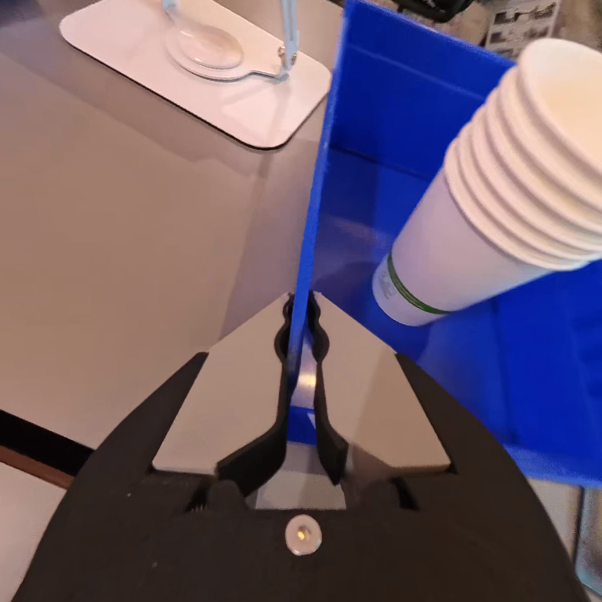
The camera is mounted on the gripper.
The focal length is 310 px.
Which of the spot at <190, 69> or the spot at <434, 64> is the shorter distance from the camera?
The spot at <434, 64>.
I want to know how far the spot at <180, 425> is from the spot at <527, 353>.
Approximately 25.8 centimetres.
depth of the spot at <538, 347>
Approximately 22.6 centimetres.
Please determine whether the spot at <527, 353> is closer to the camera than the spot at <335, 450>. True or false?
False.
Measure how far the spot at <232, 459> and the spot at <335, 450> are from each other.
Approximately 2.3 centimetres.
How far does the camera sit from the spot at <232, 459>?
Approximately 6.2 centimetres.
What distance separates the spot at <434, 64> from the spot at <190, 69>?
Approximately 21.6 centimetres.
How far is the spot at <180, 425> from me, looking through this camera?
Approximately 7.0 centimetres.
